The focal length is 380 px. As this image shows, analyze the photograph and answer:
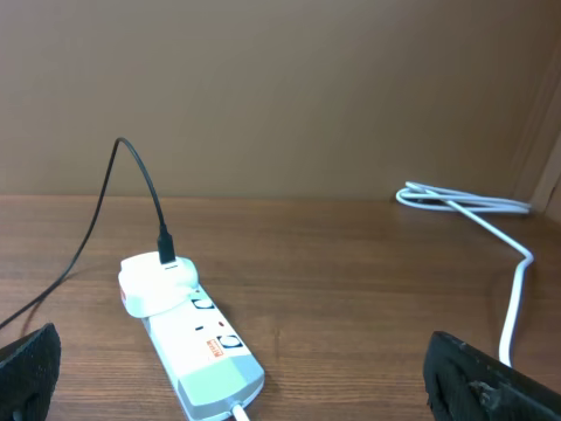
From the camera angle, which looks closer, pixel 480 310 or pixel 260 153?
pixel 480 310

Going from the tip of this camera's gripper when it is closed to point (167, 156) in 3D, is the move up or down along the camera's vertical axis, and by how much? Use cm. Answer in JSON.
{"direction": "up", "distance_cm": 12.3}

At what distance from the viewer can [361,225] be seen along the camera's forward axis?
1.929 feet

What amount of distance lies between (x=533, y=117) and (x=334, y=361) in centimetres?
56.4

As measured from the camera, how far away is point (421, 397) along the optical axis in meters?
0.32

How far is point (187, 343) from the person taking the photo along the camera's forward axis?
0.31 meters

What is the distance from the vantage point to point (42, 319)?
1.128 feet

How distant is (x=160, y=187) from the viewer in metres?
0.63

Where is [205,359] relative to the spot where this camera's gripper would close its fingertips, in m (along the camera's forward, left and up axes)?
(0.198, 0.050, -0.082)

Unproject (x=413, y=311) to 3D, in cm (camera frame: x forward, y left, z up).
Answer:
(41.3, -13.8, -10.6)

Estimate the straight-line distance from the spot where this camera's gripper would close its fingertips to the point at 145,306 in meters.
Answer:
0.26

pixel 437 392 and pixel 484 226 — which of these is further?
pixel 484 226

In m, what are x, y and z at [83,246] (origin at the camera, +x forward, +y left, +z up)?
(0.464, 0.253, -0.046)

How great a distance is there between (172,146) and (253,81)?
0.16m

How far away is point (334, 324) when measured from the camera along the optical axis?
381mm

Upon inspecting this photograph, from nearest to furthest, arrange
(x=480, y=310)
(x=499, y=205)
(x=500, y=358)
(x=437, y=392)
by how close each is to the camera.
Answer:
(x=437, y=392) → (x=500, y=358) → (x=480, y=310) → (x=499, y=205)

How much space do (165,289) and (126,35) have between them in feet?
1.28

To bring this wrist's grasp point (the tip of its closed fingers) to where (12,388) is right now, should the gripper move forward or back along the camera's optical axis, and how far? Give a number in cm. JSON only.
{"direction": "back", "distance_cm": 2.3}

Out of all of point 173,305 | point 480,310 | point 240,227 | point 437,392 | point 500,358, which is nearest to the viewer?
point 437,392

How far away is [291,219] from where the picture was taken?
1.920 feet

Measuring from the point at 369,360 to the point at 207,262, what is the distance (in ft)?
0.70

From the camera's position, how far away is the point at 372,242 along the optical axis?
21.29 inches

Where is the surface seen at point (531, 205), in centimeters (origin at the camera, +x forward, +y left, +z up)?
(70.9, -43.8, 0.9)

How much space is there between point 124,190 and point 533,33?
678mm

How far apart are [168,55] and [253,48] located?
0.12 m

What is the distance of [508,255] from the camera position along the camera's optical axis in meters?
0.54

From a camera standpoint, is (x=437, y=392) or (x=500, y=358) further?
(x=500, y=358)
